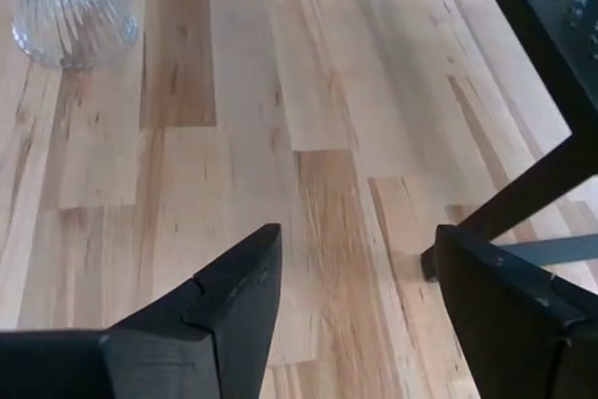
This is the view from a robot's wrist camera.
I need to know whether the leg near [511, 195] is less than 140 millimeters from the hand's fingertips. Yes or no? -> Yes.
